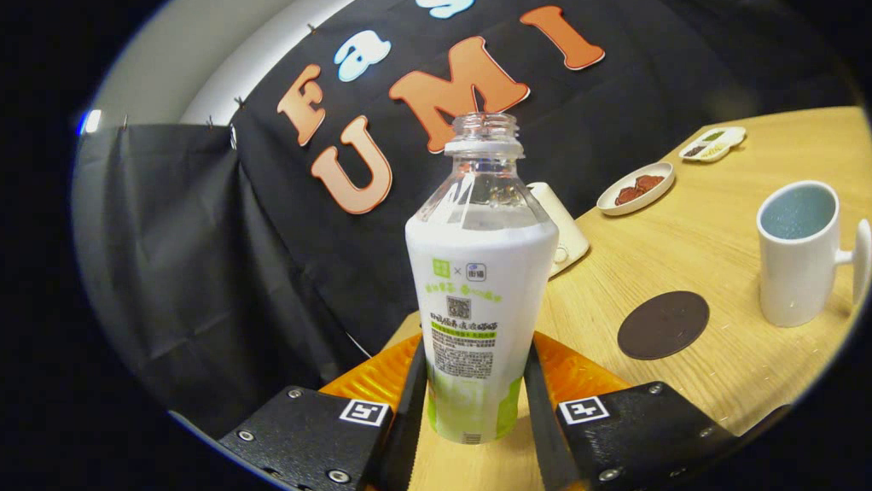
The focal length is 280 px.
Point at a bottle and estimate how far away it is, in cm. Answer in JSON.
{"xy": [478, 299], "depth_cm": 9.0}
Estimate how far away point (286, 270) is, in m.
0.78
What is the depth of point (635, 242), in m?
0.35
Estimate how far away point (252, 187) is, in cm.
84.4
